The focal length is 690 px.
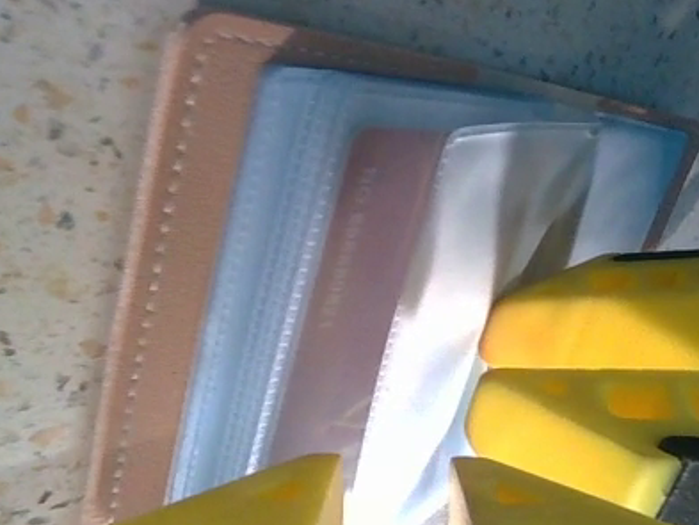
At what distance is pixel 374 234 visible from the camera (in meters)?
0.121

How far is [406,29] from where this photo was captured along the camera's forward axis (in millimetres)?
112

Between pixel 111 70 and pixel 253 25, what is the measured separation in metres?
0.019

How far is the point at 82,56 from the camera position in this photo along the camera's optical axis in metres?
0.082

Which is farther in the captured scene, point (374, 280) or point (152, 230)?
point (374, 280)

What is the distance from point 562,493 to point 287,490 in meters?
0.031

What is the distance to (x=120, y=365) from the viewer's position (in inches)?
4.12

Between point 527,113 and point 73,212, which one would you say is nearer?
point 73,212

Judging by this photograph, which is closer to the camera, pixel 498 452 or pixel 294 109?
pixel 294 109

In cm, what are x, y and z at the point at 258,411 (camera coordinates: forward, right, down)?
(12.1, -1.5, 2.6)

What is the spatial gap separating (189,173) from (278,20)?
25 millimetres

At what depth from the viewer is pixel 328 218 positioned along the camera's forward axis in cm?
11.1

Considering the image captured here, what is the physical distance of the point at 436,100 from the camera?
0.116 meters

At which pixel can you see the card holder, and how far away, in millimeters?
(146, 276), 99 millimeters

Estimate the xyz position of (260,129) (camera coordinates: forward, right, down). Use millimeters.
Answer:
(96, -12, -18)

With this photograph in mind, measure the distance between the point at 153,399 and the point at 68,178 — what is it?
0.120 feet

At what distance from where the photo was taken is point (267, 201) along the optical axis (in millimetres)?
102

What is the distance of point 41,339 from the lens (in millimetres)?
96
